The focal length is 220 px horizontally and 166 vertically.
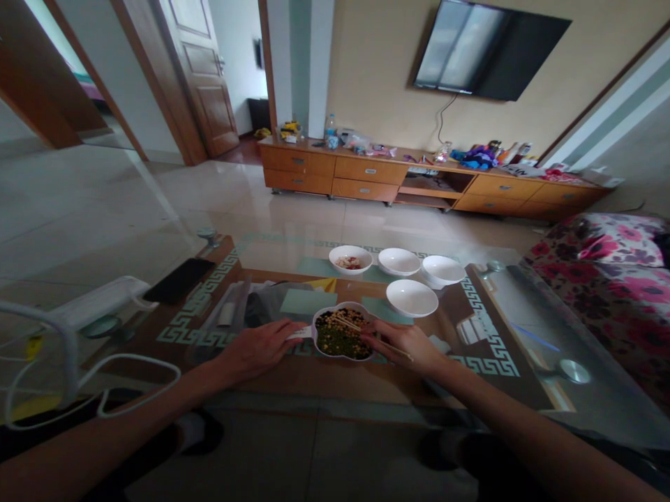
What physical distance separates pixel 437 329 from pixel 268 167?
5.509ft

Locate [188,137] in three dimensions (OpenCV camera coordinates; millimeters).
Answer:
(-1329, -1369, 2041)

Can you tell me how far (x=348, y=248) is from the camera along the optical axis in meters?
0.606

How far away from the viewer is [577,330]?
2.964 feet

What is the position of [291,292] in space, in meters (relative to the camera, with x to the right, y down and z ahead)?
(-0.102, 0.130, 0.518)

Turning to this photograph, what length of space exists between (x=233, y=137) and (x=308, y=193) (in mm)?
1950

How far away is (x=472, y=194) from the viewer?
5.487 feet

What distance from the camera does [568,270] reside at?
966mm

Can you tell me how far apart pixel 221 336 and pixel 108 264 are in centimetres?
126.7

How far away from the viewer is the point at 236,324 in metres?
0.746

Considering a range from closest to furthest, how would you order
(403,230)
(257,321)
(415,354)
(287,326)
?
(415,354), (287,326), (257,321), (403,230)

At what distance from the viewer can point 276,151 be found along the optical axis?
151.8 cm

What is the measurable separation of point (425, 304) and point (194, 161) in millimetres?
2702

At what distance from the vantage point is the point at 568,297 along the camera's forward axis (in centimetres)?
94.5

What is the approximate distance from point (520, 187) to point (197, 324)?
2268 mm

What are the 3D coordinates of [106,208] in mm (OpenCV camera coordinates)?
(-1467, -362, 1463)

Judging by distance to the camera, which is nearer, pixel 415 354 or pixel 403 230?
pixel 415 354

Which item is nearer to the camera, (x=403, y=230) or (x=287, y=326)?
(x=287, y=326)

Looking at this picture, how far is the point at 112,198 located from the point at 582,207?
144.41 inches

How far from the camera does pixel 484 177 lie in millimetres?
1577

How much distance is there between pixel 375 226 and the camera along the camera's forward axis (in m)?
1.868

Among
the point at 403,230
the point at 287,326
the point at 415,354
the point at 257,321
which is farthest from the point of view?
the point at 403,230

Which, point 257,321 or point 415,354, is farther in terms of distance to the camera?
point 257,321
